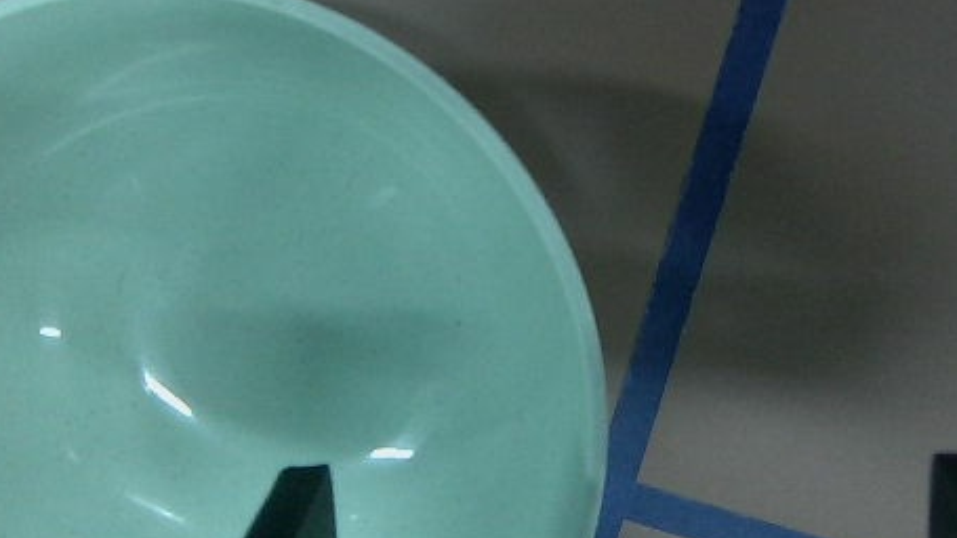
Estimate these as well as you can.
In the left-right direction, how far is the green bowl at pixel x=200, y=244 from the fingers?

Measured left/right from the fingertips, the green bowl at pixel x=200, y=244 sits 0.090 metres to the left.

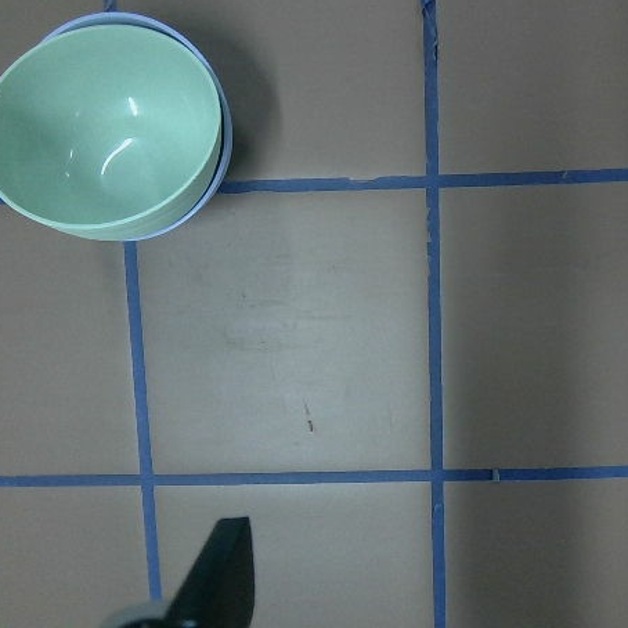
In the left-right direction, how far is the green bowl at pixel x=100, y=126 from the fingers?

Measured left/right from the fingertips, the green bowl at pixel x=100, y=126 sits 0.234 metres to the left.

